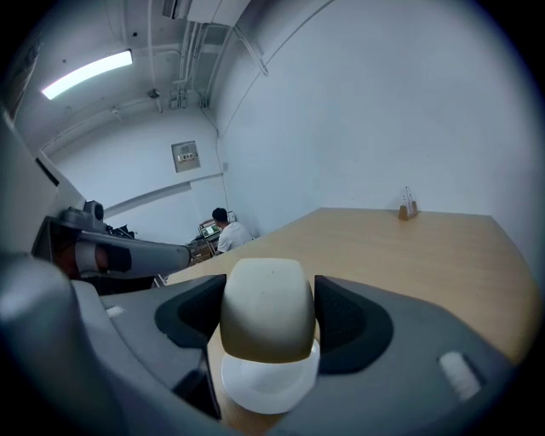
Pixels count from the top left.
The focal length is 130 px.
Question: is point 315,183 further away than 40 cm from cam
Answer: Yes

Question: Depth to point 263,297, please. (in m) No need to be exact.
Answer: 0.07 m

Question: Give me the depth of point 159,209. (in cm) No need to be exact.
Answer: 175 cm

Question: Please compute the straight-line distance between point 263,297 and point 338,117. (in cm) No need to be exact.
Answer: 84 cm

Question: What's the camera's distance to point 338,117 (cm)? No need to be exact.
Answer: 55 cm

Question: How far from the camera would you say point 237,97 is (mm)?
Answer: 1187 mm

